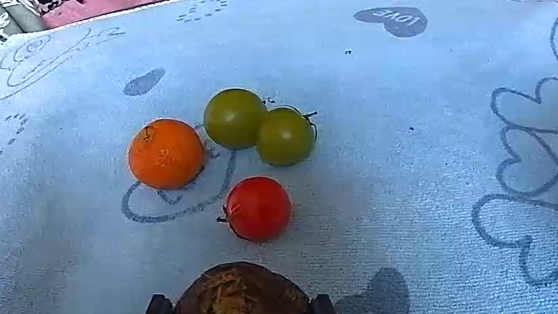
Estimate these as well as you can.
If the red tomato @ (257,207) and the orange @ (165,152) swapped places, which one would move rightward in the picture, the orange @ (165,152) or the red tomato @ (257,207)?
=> the orange
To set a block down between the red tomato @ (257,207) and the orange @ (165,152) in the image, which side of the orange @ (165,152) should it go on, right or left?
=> right
